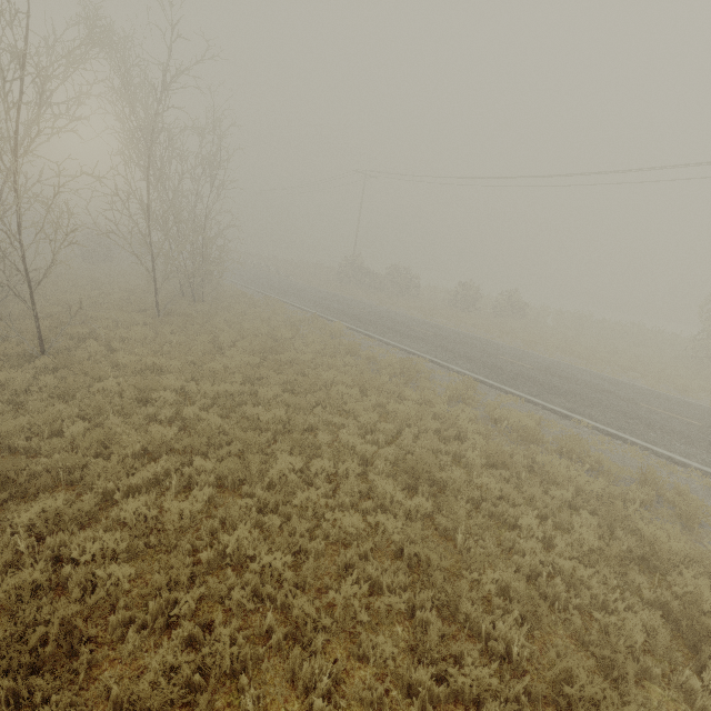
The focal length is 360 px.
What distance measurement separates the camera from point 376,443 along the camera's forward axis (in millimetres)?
9086

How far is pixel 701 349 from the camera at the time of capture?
22.2 metres

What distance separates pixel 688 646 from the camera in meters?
4.97

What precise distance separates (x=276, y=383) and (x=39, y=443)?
19.0 feet

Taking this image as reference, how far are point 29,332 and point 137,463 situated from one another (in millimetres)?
9899

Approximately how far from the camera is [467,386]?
12.9 m

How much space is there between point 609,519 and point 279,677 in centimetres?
667

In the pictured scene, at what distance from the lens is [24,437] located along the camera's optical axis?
757 centimetres

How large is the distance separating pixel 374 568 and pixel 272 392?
20.3 ft

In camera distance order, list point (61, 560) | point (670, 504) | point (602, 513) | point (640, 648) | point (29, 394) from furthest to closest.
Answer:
1. point (29, 394)
2. point (670, 504)
3. point (602, 513)
4. point (61, 560)
5. point (640, 648)

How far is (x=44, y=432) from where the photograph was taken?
301 inches

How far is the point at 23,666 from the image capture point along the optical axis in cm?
356

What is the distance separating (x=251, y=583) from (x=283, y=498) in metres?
1.65

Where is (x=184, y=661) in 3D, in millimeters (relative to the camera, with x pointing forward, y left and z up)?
(4098, 1966, -3528)

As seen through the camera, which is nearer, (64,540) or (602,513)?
(64,540)

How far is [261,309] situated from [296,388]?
1297cm

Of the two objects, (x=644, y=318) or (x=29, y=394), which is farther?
(x=644, y=318)

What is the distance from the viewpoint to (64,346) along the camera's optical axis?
40.7ft

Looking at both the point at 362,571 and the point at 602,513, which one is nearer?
the point at 362,571

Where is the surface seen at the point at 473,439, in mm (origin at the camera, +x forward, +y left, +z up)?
(9828, -3271, -2319)

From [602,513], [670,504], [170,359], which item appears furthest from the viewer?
[170,359]

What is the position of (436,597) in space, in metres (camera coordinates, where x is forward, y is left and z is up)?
(5.00, -1.13, -3.40)

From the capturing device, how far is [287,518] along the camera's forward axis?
20.7ft
